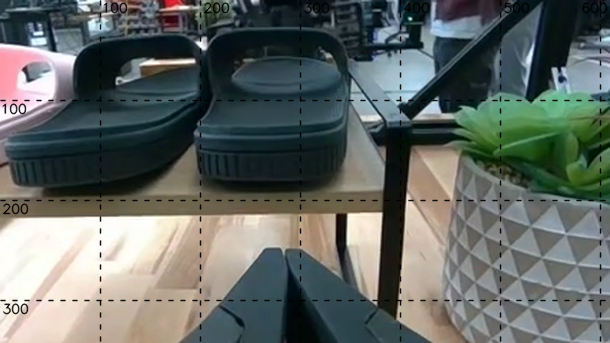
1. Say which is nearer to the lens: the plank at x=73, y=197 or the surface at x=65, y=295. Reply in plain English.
Pretty sure it's the plank at x=73, y=197.
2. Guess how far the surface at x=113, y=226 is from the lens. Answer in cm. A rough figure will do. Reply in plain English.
Depth: 50 cm.
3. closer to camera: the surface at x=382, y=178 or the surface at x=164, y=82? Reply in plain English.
The nearer one is the surface at x=382, y=178.
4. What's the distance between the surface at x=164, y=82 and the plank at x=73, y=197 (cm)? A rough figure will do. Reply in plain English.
That's roughly 16 cm.
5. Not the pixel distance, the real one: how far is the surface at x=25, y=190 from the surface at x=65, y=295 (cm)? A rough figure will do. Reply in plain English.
Estimated: 19 cm.
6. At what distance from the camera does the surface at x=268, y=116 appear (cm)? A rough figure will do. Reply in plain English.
Close to 24 cm.
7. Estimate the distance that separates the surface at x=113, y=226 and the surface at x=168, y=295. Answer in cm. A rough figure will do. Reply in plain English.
Approximately 15 cm.
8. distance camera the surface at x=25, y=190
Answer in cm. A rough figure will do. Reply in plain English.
That's 23 cm.
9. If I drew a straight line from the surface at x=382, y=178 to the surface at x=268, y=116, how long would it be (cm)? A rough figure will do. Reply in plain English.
Around 6 cm, point to point.
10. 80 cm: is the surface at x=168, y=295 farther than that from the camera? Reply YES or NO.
NO
